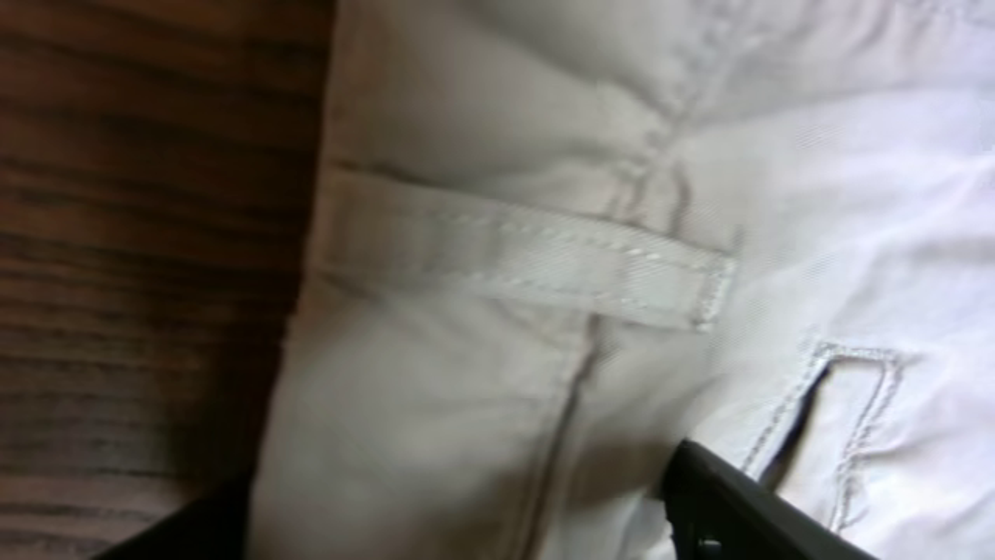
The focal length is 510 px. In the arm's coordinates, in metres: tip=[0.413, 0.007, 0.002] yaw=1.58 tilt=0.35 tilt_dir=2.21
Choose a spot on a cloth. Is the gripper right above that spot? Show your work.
Cloth: pixel (650, 249)
Going straight down, the gripper lands at: (493, 459)
Offset right in the picture ≈ 0.024 m
Offset up in the picture ≈ 0.041 m
Picture right, in the arm's axes = (cos(yaw), sin(yaw)) = (cos(1.58), sin(1.58)) = (-0.009, 1.000)
Picture up, in the arm's axes = (-sin(yaw), cos(yaw)) = (-1.000, -0.009)
Move = offset right * picture right + offset up * picture up = 0.024 * (-0.009, 1.000) + 0.041 * (-1.000, -0.009) = (-0.041, 0.024) m
Target = tip + move = (0.413, 0.007) + (-0.041, 0.024) = (0.372, 0.031) m
Length of the move = sqrt((-0.041)^2 + 0.024^2) = 0.048 m
Lined up (within 0.02 m)? 0.048 >= 0.02, so no
